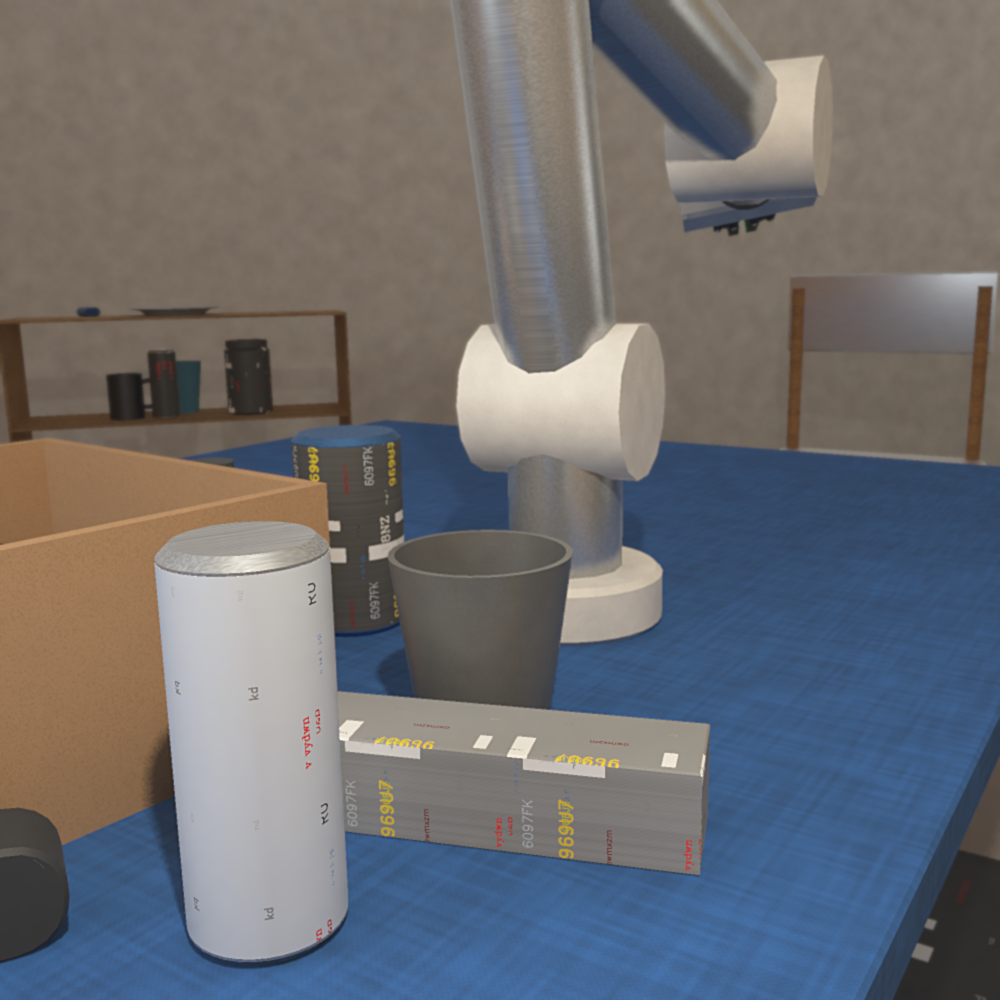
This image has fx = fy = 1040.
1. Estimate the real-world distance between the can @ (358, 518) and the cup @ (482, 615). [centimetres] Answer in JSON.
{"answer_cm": 19.8}
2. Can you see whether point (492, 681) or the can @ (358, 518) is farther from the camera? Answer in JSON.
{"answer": "can @ (358, 518)"}
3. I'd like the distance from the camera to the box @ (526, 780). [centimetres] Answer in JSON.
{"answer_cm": 38.5}
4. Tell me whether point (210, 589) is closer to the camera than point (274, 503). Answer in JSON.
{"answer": true}
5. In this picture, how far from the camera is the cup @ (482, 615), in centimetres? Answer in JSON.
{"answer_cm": 43.9}
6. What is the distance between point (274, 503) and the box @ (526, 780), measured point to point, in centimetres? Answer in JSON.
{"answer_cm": 17.0}
